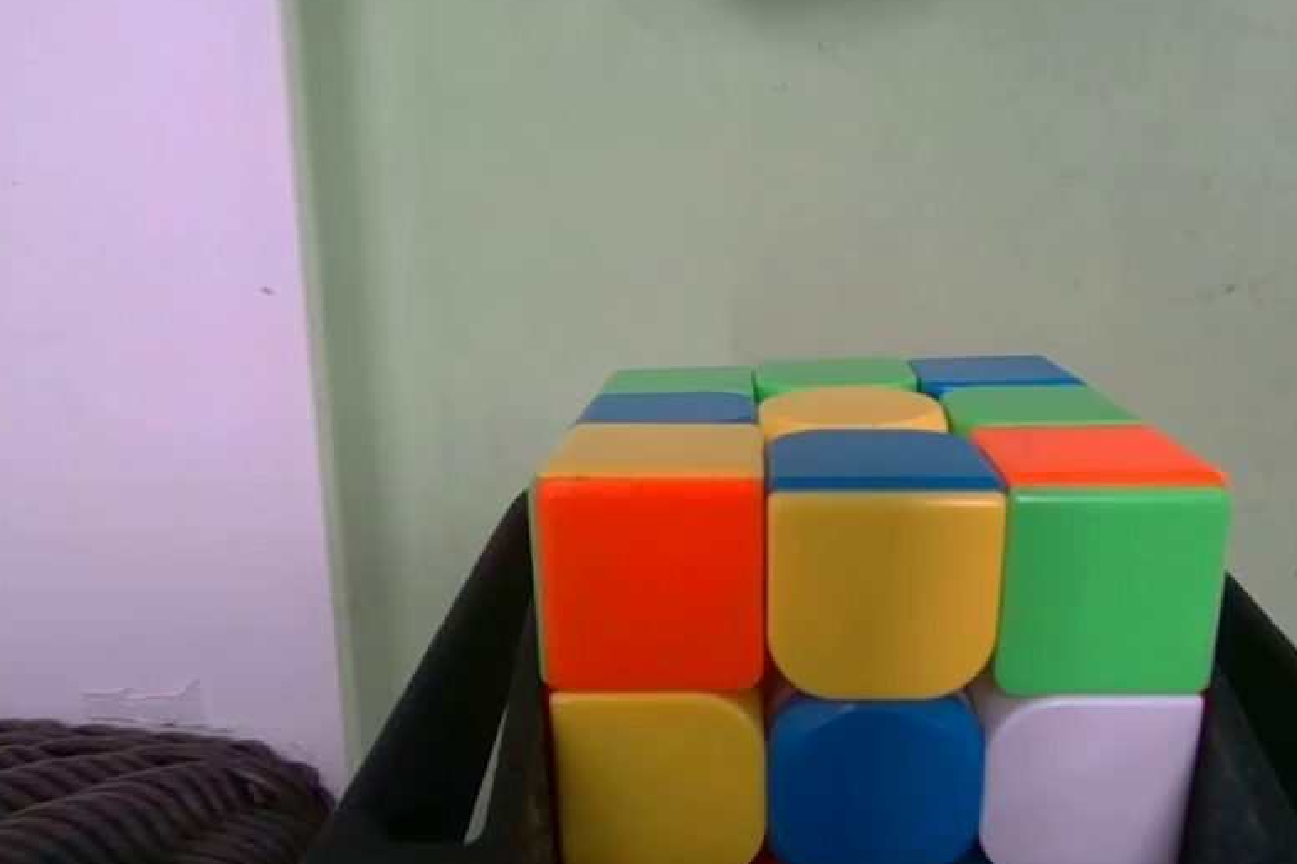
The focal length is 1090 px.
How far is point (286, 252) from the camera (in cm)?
19.5
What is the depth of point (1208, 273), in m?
0.156
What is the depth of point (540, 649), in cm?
10.6
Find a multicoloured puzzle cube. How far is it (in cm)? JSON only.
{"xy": [879, 553], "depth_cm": 9.4}
